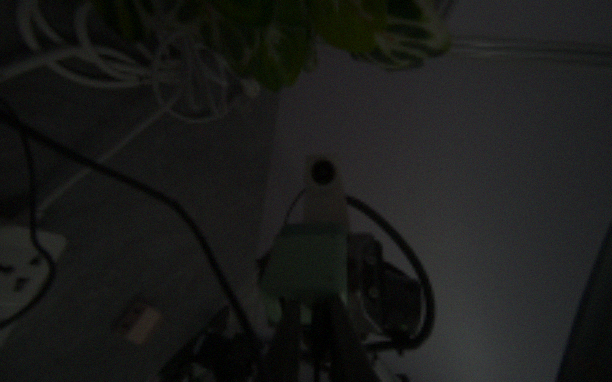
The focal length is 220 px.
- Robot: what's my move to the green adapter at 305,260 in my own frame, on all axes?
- 0.2 centimeters left, 1.5 centimeters up and 1.2 centimeters forward
